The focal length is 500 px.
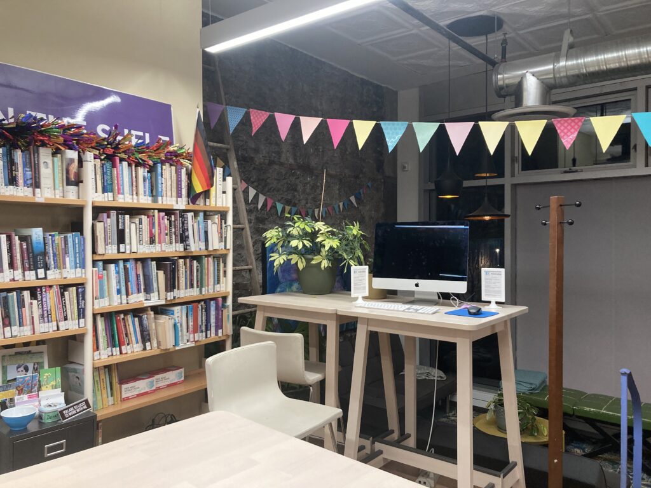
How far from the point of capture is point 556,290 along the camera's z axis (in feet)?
8.52

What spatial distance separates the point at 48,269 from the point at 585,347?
4.64 meters

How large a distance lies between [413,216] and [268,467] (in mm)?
4753

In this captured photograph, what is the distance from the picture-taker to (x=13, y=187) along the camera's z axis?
7.58 feet

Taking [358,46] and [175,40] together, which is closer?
[175,40]

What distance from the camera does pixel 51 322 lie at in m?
2.45

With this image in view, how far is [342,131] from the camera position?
3.47 metres

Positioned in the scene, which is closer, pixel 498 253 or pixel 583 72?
pixel 583 72

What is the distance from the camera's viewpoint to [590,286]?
4.83 m

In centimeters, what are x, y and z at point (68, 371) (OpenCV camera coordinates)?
(-137, 68, 269)

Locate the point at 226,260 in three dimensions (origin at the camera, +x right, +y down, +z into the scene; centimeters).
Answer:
(-66, 11, 337)

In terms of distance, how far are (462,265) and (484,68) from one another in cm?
325

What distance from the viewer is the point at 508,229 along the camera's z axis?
17.1 feet

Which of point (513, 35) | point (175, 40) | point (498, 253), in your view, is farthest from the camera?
point (498, 253)

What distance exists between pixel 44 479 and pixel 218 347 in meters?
2.38

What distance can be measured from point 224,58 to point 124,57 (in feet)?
3.59

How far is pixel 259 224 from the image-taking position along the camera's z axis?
4.26 m

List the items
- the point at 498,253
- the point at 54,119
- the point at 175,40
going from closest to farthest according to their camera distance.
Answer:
the point at 54,119, the point at 175,40, the point at 498,253

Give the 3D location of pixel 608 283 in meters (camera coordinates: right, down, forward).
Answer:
(2.66, 0.37, 4.74)

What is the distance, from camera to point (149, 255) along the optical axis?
112 inches

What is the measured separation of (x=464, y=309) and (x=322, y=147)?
2833 mm

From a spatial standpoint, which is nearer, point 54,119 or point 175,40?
point 54,119

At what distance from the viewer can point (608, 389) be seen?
475 cm
